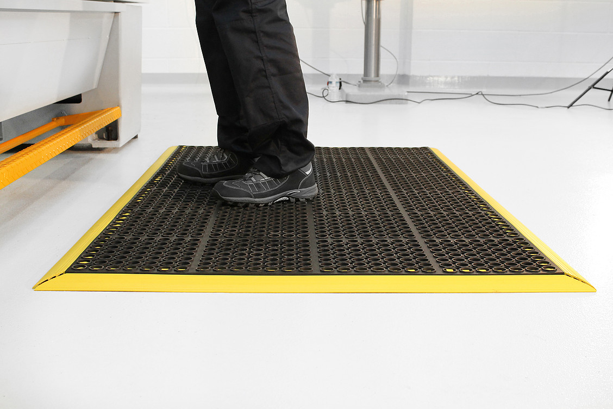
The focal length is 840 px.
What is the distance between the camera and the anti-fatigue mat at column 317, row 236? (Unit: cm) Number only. 189.8
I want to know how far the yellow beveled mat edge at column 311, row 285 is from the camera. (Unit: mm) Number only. 1673
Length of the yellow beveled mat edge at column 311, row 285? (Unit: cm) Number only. 109.5
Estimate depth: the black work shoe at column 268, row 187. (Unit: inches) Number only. 82.3
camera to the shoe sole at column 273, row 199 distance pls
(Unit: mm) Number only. 2101
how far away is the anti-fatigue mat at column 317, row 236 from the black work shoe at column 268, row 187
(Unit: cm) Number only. 25.3
